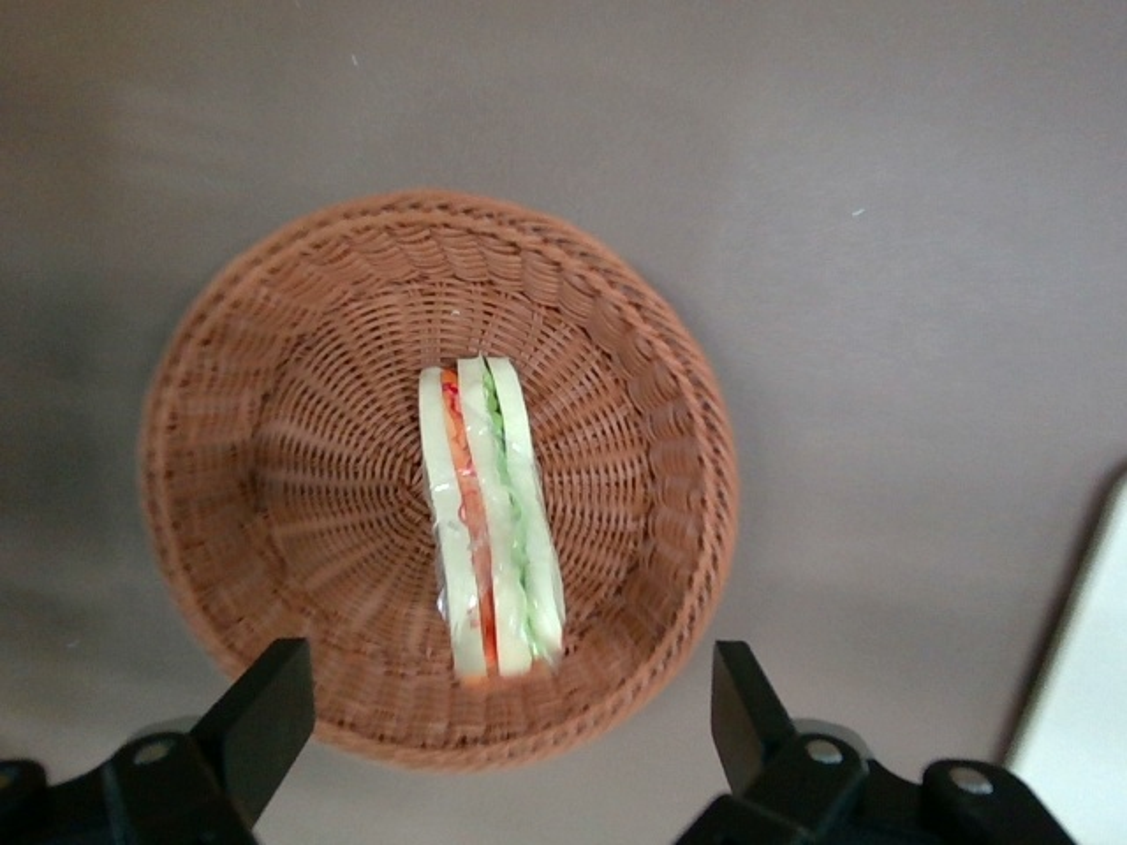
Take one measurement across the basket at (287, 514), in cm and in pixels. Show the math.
True size ≈ 28.8 cm
Opposite edges: (196, 304), (690, 652)
Size in the image = √((690 − 196)² + (652 − 304)²) = 604 px
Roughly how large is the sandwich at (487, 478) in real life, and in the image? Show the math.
True size ≈ 14.8 cm
Opposite edges: (473, 358), (510, 674)
Size in the image = √((510 − 473)² + (674 − 358)²) = 318 px
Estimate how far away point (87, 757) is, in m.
0.428
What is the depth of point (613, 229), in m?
0.353
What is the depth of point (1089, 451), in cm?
36.7
